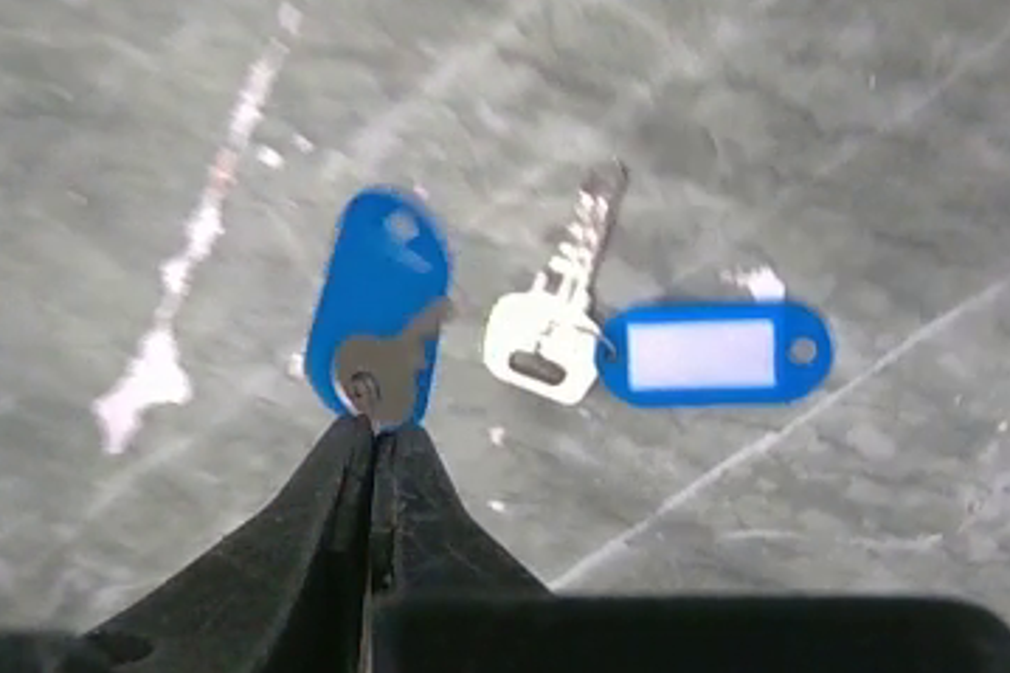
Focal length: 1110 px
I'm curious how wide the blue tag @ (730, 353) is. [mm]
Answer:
21 mm
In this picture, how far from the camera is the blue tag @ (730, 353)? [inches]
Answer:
9.2 in
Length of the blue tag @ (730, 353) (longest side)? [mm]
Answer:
48 mm
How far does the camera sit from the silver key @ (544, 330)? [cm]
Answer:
24.4 cm
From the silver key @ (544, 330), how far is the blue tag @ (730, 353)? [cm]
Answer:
4.0 cm
